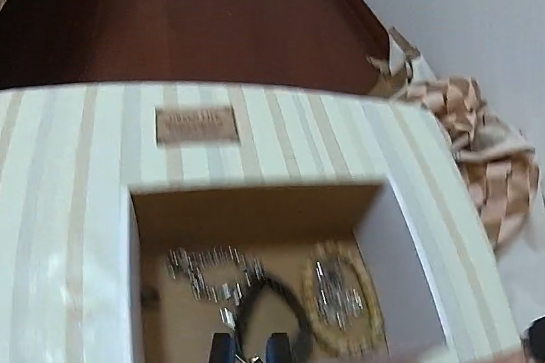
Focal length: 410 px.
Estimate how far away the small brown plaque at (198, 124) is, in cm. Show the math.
Physical span ≈ 7.4 cm
Opposite edges: (155, 127), (235, 123)
Apparent span = √((235 − 155)² + (127 − 123)²) = 80 px
Distance from the camera = focal length × physical span / apparent span = 410 × 7.4 / 80 = 37.9 cm
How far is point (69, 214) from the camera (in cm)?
30.0
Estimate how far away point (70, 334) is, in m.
0.254
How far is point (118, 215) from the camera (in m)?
0.305
